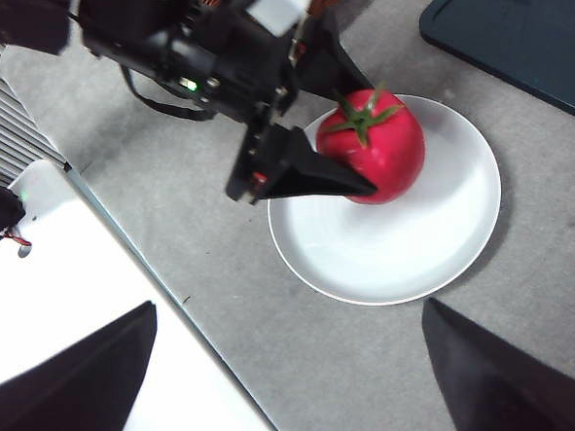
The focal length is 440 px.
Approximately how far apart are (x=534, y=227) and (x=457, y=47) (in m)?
0.18

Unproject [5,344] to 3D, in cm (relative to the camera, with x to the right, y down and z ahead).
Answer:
(-29.0, 13.3, 45.6)

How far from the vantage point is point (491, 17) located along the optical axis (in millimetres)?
393

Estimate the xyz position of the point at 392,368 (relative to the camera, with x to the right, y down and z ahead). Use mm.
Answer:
(76, 111, 321)

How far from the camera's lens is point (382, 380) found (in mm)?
320

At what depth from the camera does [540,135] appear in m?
0.34

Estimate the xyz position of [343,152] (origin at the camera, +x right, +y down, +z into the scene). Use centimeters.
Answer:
(3.8, -4.3, 29.6)

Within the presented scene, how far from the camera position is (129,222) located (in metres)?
0.46

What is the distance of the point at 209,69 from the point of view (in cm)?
24.2

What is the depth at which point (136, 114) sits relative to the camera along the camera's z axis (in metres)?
0.52

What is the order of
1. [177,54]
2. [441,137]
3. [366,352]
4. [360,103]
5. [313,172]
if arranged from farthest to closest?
[441,137], [366,352], [360,103], [313,172], [177,54]

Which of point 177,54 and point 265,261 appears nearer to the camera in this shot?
point 177,54

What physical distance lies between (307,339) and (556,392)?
28.5 cm

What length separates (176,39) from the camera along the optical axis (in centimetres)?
23.5

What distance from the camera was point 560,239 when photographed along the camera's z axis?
312 mm

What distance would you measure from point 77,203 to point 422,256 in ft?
1.23

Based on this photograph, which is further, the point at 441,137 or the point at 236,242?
the point at 236,242

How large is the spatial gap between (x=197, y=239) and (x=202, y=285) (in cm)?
4.6

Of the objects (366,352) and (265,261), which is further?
(265,261)

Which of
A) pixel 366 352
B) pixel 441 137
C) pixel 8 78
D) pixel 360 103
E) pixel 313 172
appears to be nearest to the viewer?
pixel 313 172

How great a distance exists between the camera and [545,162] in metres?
0.34

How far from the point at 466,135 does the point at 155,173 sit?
311mm

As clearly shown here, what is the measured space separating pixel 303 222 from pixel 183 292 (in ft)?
0.42
